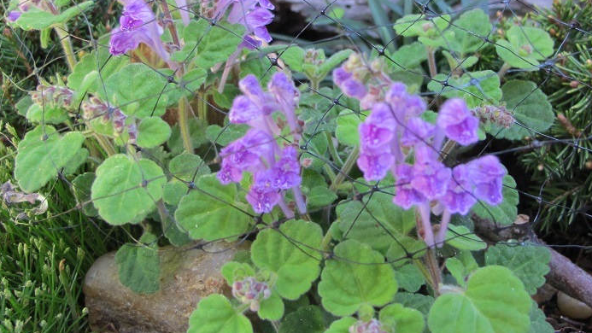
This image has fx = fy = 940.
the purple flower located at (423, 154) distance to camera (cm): 24.4
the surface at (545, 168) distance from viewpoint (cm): 35.6
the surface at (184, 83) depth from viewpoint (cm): 30.0
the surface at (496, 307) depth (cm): 24.5
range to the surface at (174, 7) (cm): 31.4
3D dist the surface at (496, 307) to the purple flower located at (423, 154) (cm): 4.4
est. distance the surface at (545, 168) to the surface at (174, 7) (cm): 15.1
